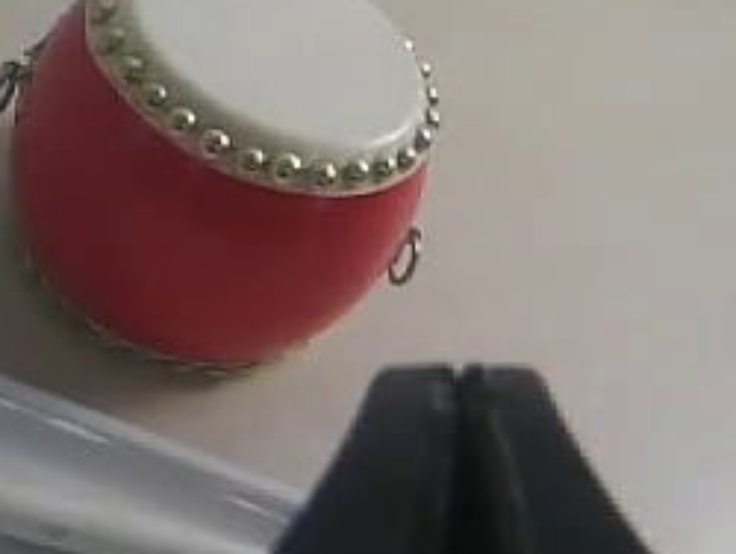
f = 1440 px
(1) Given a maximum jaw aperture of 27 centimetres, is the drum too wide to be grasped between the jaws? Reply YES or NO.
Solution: NO
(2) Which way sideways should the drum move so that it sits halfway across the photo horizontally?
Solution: Right
